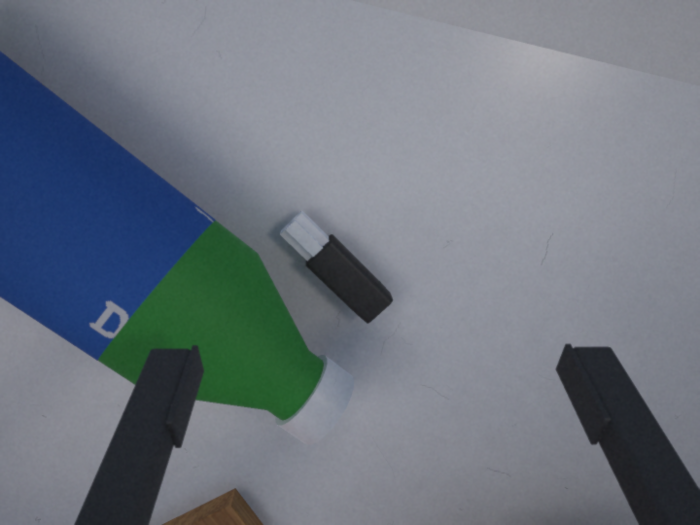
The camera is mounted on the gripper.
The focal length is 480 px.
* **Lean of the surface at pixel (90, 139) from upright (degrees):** 13
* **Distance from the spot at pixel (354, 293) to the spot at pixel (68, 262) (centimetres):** 10
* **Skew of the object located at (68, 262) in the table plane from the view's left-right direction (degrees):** 41
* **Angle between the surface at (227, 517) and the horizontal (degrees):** 0
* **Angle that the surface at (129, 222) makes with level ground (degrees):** 45
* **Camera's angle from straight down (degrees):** 17
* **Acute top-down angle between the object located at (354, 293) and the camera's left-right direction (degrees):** 46
